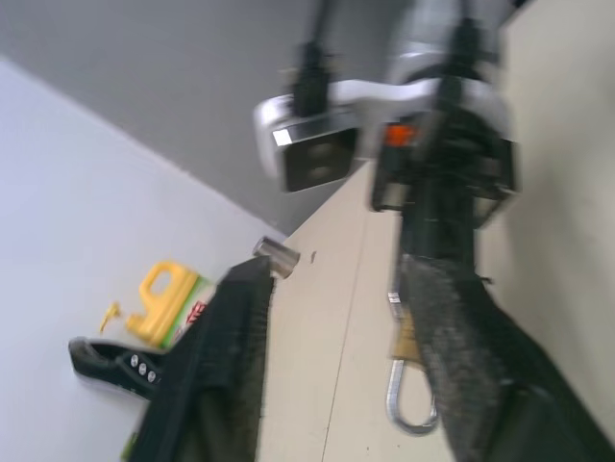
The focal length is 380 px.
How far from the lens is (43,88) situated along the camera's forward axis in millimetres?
804

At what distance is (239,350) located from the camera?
6.5cm

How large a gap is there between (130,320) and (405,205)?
547mm

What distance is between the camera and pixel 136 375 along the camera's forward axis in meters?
0.53

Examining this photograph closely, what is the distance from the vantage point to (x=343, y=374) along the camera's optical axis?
35.9 centimetres

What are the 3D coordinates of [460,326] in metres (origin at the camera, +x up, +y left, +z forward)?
(-0.017, -0.028, 0.069)

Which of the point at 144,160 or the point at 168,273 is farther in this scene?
the point at 144,160

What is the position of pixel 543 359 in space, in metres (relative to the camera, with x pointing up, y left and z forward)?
(-0.021, -0.040, 0.063)

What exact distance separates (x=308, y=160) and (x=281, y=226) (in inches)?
28.17

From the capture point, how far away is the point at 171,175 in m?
0.85

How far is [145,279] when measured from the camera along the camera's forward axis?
0.62 meters

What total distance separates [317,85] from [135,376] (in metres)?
0.52

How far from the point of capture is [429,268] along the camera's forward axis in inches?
3.45

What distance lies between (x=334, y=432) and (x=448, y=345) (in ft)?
0.95

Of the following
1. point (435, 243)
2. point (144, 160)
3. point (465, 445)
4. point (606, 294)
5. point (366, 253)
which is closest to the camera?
point (465, 445)

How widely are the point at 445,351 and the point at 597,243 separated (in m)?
0.20

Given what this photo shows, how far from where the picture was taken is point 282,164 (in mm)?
171

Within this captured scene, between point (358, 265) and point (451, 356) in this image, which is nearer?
point (451, 356)

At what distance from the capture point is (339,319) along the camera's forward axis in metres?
0.42

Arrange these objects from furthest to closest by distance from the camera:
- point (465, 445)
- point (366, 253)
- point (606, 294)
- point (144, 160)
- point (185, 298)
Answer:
point (144, 160) → point (185, 298) → point (366, 253) → point (606, 294) → point (465, 445)

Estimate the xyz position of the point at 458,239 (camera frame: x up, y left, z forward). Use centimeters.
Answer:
(-0.2, -6.2, 15.5)

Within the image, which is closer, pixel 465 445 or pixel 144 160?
pixel 465 445

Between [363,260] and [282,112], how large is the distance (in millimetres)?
306
